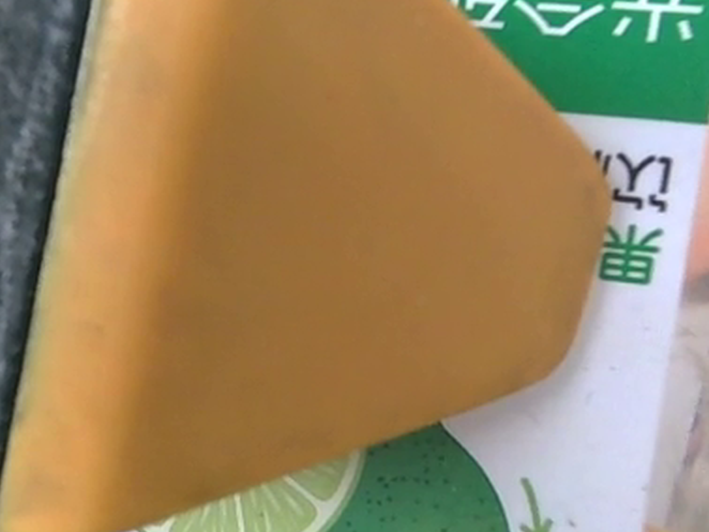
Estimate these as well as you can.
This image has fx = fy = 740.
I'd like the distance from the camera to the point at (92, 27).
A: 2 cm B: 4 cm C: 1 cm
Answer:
B
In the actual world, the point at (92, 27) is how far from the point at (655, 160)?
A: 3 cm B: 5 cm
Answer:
B
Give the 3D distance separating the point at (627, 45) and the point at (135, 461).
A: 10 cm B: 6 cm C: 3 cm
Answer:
B
